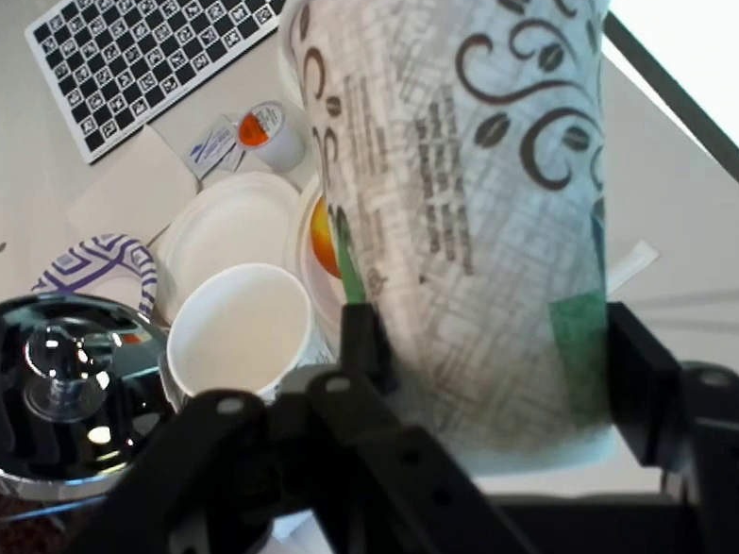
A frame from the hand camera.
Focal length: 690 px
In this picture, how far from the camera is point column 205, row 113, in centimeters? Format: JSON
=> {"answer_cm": 67.5}
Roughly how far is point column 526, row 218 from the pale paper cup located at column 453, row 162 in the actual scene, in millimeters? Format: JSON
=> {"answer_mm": 19}
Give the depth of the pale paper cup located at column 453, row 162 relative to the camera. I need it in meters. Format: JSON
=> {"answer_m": 0.141}
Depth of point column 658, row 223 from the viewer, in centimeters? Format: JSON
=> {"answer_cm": 43.8}
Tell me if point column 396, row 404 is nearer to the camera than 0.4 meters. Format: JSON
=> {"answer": true}
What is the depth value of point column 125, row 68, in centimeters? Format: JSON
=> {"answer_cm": 72.8}
